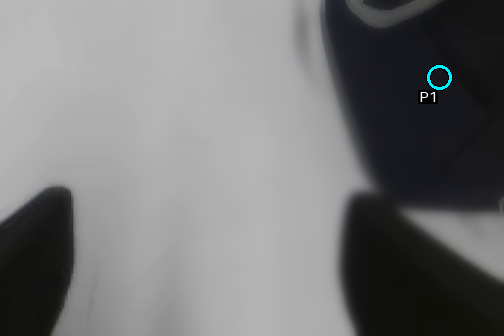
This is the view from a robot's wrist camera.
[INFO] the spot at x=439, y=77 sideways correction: right by 147 mm
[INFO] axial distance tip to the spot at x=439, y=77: 222 mm
